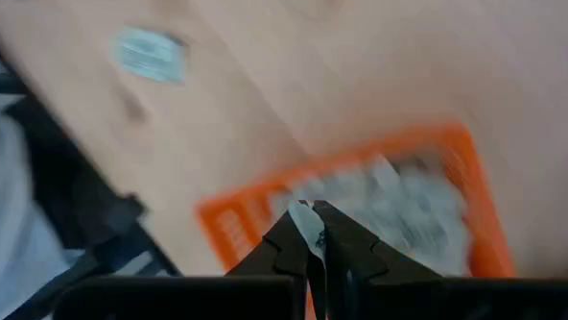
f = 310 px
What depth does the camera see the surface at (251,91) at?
212 mm.

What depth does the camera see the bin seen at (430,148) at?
179 mm.

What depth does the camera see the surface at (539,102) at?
155 mm.

